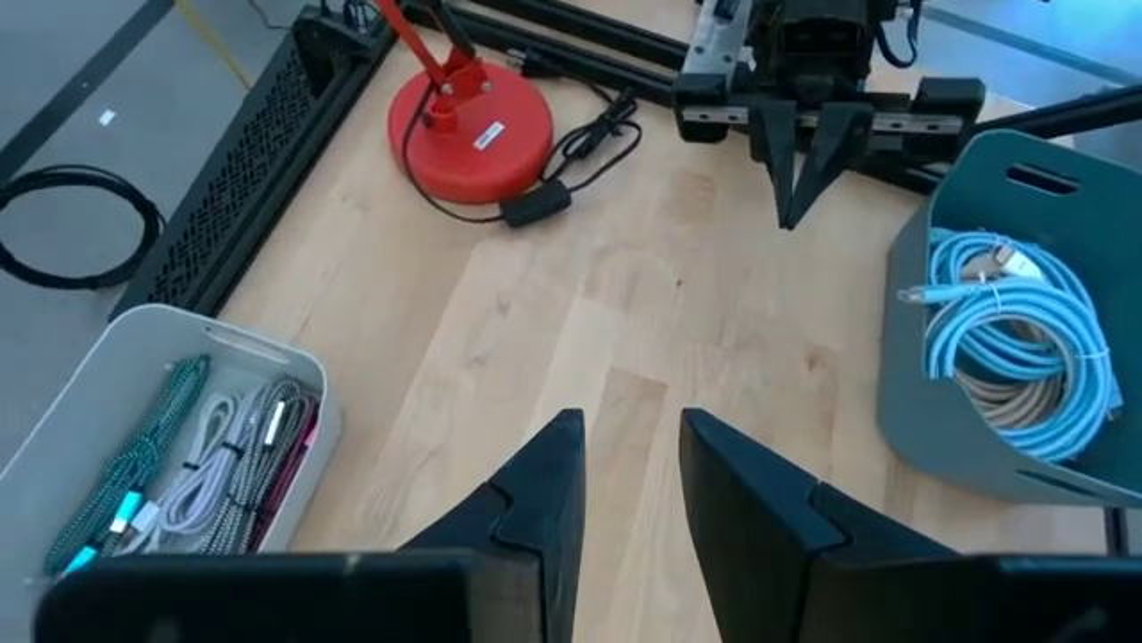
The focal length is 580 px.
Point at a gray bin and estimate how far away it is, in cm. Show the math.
Location: (1028, 190)
Endpoints: (1009, 133), (1009, 499)
Span in the image = 499 - 133 = 366 px
True span ~ 29.0 cm
Distance = focal length * true span / span in the image = 580 * 29.0 / 366 = 46.0 cm
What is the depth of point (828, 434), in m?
0.465
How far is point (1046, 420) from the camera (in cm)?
43.5
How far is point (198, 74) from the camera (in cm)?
162.3
